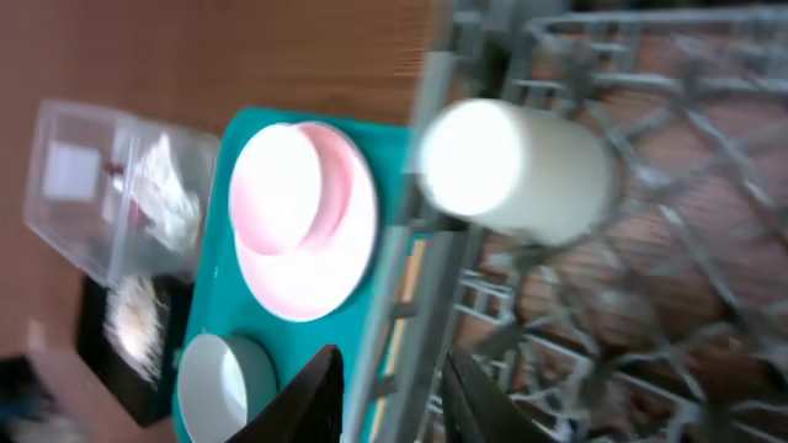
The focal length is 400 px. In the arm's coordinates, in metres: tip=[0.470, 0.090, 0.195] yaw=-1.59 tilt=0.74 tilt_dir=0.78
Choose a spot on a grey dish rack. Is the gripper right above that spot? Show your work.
Grey dish rack: pixel (631, 342)
Spot straight below the gripper: (558, 289)
Offset right in the picture ≈ 0.041 m
Offset up in the picture ≈ -0.028 m
Picture right, in the arm's axes = (cos(yaw), sin(yaw)) = (cos(-1.59), sin(-1.59)) = (-0.019, -1.000)
Picture up, in the arm's axes = (-sin(yaw), cos(yaw)) = (1.000, -0.019)
Move = offset right × picture right + offset up × picture up = 0.041 × (-0.019, -1.000) + (-0.028) × (1.000, -0.019) = (-0.029, -0.040) m
New position = tip + move = (0.470, 0.090) + (-0.029, -0.040) = (0.441, 0.050) m
Length of the move = √((-0.029)² + (-0.040)²) = 0.049 m
Lined up (within 0.02 m)? 0.049 ≥ 0.02, so no
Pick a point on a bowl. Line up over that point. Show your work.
Bowl: pixel (225, 388)
Spot straight below the gripper: (558, 289)
Offset right in the picture ≈ -0.345 m
Offset up in the picture ≈ -0.130 m
Picture right, in the arm's axes = (cos(yaw), sin(yaw)) = (cos(-1.59), sin(-1.59)) = (-0.019, -1.000)
Picture up, in the arm's axes = (-sin(yaw), cos(yaw)) = (1.000, -0.019)
Move = offset right × picture right + offset up × picture up = -0.345 × (-0.019, -1.000) + (-0.130) × (1.000, -0.019) = (-0.123, 0.347) m
New position = tip + move = (0.470, 0.090) + (-0.123, 0.347) = (0.347, 0.437) m
Length of the move = √((-0.123)² + 0.347²) = 0.368 m
Already lined up (within 0.02 m)? 0.368 ≥ 0.02, so no
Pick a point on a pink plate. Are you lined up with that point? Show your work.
Pink plate: pixel (302, 282)
Spot straight below the gripper: (558, 289)
Offset right in the picture ≈ -0.231 m
Offset up in the picture ≈ -0.007 m
Picture right, in the arm's axes = (cos(yaw), sin(yaw)) = (cos(-1.59), sin(-1.59)) = (-0.019, -1.000)
Picture up, in the arm's axes = (-sin(yaw), cos(yaw)) = (1.000, -0.019)
Move = offset right × picture right + offset up × picture up = -0.231 × (-0.019, -1.000) + (-0.007) × (1.000, -0.019) = (-0.003, 0.231) m
New position = tip + move = (0.470, 0.090) + (-0.003, 0.231) = (0.467, 0.321) m
Length of the move = √((-0.003)² + 0.231²) = 0.231 m
Lined up (within 0.02 m)? 0.231 ≥ 0.02, so no
